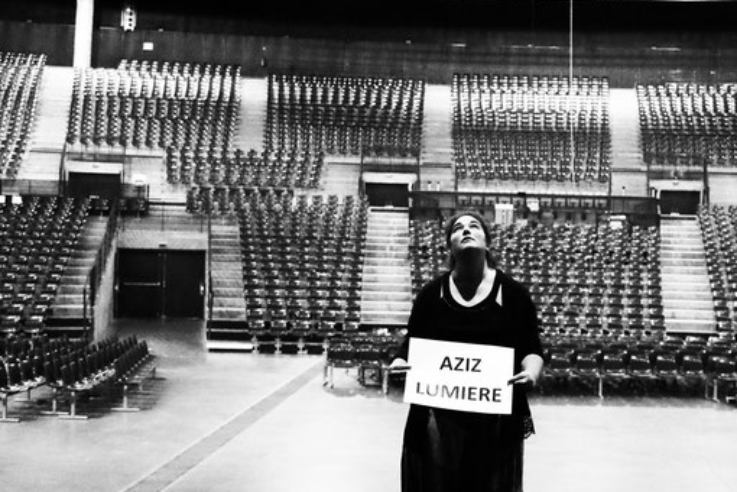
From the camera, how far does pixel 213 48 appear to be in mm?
27331

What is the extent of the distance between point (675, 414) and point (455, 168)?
13.0m

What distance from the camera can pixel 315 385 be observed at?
1355cm

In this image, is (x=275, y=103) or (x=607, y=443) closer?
(x=607, y=443)

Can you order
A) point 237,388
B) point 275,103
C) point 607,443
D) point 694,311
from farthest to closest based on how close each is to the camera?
point 275,103, point 694,311, point 237,388, point 607,443

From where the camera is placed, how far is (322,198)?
884 inches

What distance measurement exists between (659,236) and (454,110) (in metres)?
7.62

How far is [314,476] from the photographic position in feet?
27.0

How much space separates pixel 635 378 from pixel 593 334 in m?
2.65

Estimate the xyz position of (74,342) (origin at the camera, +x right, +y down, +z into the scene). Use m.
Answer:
(-3.88, 1.28, 13.07)

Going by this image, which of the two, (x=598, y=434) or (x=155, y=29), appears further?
(x=155, y=29)

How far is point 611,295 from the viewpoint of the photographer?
1670 cm

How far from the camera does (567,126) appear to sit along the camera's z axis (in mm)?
24305

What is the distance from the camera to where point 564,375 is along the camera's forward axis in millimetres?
12793

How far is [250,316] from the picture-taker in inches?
698

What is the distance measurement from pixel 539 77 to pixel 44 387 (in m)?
17.7

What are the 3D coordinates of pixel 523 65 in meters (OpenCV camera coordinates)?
(4.51, -5.21, 26.56)

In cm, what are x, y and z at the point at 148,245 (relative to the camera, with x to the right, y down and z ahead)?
(-485, -3, 2159)

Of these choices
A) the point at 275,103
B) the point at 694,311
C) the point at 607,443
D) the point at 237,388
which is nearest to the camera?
the point at 607,443

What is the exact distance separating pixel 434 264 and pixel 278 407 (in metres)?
7.60

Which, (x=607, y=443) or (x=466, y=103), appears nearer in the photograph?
(x=607, y=443)

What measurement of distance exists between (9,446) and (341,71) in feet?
62.4

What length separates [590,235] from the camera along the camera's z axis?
1958 centimetres
